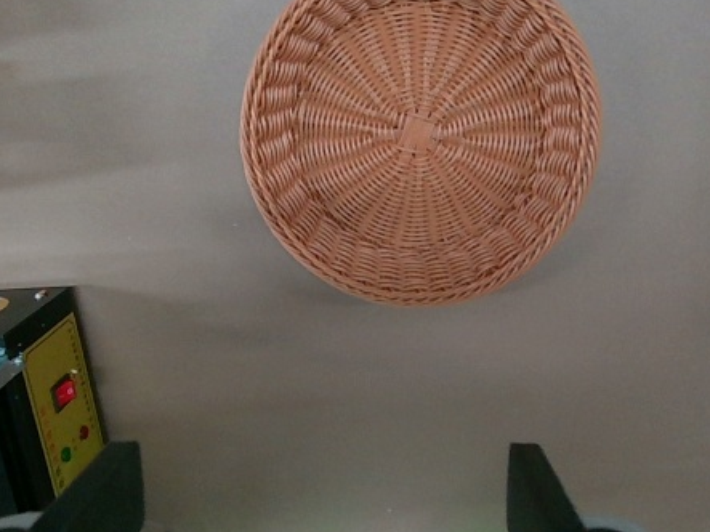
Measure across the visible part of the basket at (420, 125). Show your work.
Actual size ≈ 28.7 cm
Edge pixels: (242, 123), (598, 123)
Size in the image = 598 - 242 = 356 px
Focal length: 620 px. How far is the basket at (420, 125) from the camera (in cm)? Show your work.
Depth = focal length × actual size / size in the image = 620 × 28.7 / 356 = 50.0 cm
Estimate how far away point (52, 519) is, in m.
0.114
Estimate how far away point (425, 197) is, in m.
0.562
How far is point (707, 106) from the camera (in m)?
0.546
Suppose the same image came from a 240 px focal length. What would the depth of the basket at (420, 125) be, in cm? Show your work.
Depth = focal length × actual size / size in the image = 240 × 28.7 / 356 = 19.3 cm
